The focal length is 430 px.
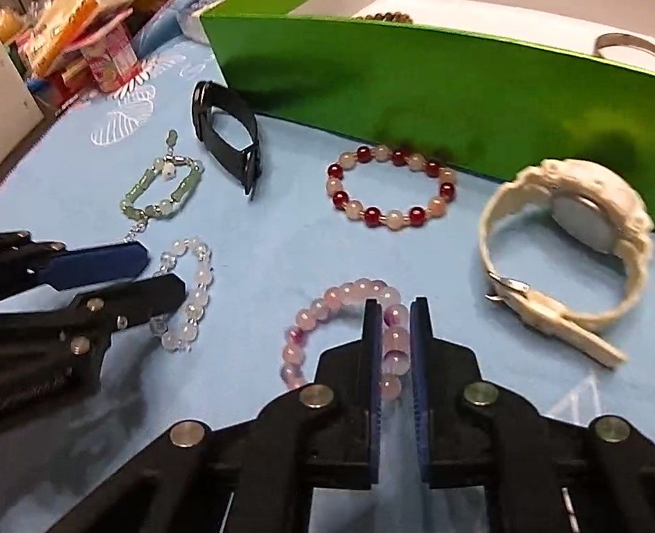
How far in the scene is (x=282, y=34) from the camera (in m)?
0.191

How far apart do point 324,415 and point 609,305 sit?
12.2cm

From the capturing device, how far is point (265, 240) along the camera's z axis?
0.662 ft

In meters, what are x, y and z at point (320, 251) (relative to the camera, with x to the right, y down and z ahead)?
(-0.003, -0.006, 0.189)

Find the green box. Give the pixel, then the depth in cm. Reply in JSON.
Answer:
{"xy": [475, 92], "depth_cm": 15.2}

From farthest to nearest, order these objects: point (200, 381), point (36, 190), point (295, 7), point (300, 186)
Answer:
1. point (36, 190)
2. point (295, 7)
3. point (300, 186)
4. point (200, 381)

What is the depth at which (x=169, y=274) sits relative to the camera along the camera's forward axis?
0.189 metres

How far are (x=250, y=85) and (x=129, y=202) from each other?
0.350 ft

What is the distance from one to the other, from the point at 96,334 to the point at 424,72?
165mm

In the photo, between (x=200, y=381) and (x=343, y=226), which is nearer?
(x=200, y=381)

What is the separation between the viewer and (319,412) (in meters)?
0.078

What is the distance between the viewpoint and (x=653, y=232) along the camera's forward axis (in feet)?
0.474

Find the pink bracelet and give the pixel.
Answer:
(336, 328)

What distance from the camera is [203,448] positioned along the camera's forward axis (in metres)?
0.068

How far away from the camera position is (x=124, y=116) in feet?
1.078

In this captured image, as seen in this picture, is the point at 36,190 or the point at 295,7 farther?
the point at 36,190

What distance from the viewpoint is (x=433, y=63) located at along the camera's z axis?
15.3 cm

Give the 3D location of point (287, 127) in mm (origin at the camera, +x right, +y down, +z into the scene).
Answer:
(-26, -84, 250)

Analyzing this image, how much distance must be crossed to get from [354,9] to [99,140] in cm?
24.9
